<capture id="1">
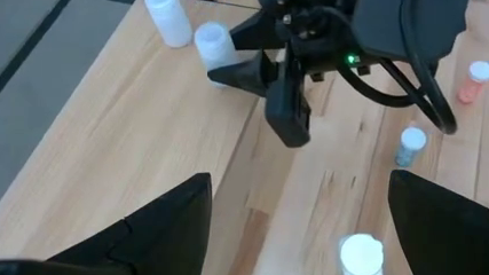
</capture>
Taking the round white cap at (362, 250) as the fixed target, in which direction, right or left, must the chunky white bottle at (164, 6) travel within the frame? right
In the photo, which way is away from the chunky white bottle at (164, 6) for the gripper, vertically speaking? down
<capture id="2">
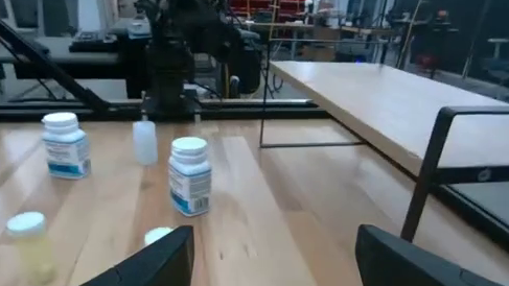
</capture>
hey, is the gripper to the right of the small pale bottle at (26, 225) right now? yes
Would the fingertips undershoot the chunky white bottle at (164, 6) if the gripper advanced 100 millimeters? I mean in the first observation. yes
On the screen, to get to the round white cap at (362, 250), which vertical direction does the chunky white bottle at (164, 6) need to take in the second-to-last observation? down
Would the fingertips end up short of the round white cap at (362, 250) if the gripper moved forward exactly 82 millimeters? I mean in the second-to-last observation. yes
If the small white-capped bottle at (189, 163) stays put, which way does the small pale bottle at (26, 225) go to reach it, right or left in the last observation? right
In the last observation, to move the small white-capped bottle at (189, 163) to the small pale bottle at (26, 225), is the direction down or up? down
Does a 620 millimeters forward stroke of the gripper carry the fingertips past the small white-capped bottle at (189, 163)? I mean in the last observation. yes
